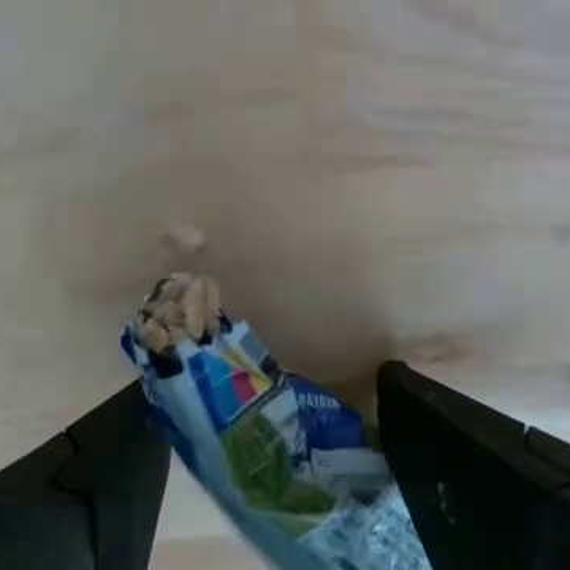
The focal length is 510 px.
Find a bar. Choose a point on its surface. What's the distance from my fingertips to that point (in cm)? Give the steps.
Where the fingertips would meet: at (271, 380), depth ≈ 11.0 cm
Bar: at (252, 431), depth ≈ 8.4 cm
Forward = object depth − fingertip depth = 8.4 − 11.0 = -2.6 cm
Right of the fingertips ≈ -0.5 cm
Down from the fingertips ≈ 0.4 cm
Straight-line distance = √(forward² + right² + down²) = √((-2.6)² + (-0.5)² + 0.4²) = 2.7 cm
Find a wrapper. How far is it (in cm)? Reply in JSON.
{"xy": [189, 380], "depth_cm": 8.1}
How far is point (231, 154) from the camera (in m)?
0.10
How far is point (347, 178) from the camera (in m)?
0.10
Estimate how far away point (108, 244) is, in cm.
10.2
